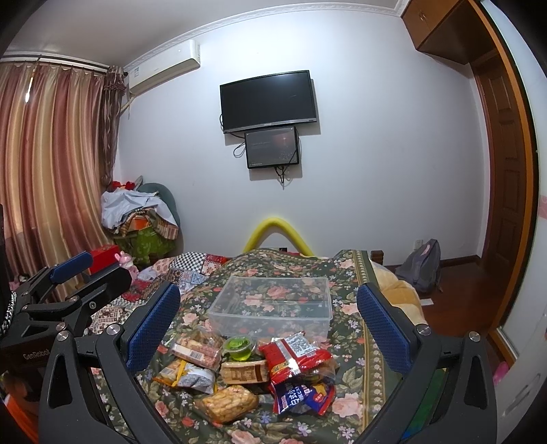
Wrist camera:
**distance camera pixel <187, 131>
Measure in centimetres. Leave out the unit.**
165.5

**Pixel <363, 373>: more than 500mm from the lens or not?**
No.

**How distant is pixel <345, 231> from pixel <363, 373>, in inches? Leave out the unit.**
56.4

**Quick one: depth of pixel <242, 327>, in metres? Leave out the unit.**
0.395

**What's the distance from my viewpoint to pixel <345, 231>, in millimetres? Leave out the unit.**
1618

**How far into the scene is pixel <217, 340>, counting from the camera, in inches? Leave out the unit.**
15.1

